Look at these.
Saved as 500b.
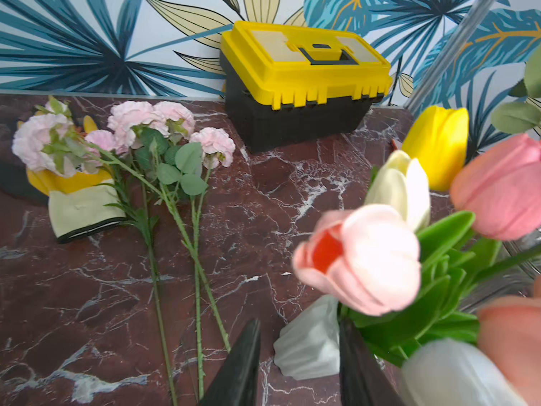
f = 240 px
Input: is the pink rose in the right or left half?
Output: right
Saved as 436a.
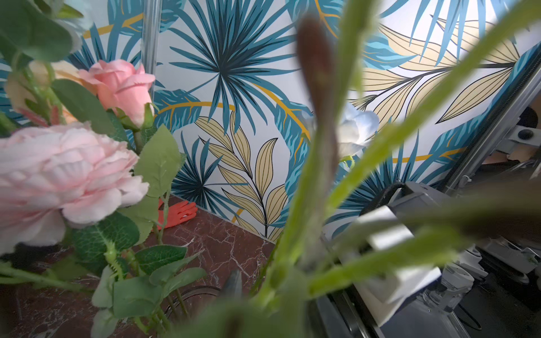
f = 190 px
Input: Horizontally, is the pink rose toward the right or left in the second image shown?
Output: left
